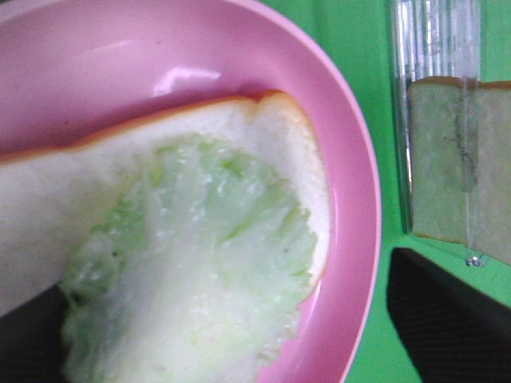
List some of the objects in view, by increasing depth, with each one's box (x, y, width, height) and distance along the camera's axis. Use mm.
1. white bread slice: [0, 91, 331, 224], 109 mm
2. pink plate: [0, 0, 381, 383], 120 mm
3. green lettuce leaf: [61, 135, 255, 248], 142 mm
4. white bread slice: [409, 77, 102, 187], 260 mm
5. clear plastic container: [391, 0, 120, 266], 292 mm

